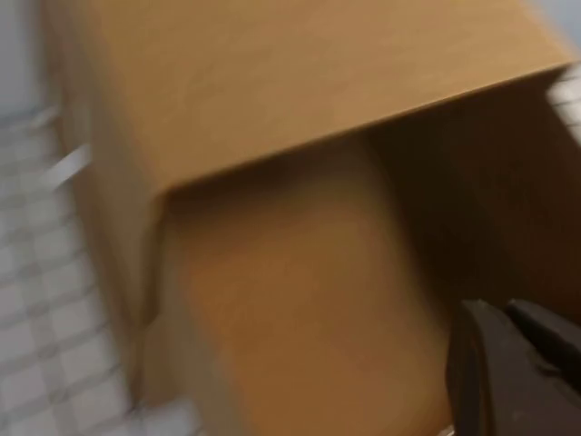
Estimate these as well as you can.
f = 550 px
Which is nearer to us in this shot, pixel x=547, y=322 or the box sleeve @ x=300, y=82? pixel x=547, y=322
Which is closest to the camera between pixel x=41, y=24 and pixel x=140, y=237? pixel x=140, y=237
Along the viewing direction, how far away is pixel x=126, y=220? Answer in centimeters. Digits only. 31.2
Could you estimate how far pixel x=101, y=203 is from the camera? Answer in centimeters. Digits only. 37.7
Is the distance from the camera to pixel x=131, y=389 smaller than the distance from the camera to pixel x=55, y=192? yes
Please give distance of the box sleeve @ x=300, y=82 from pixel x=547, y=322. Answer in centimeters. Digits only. 22.7
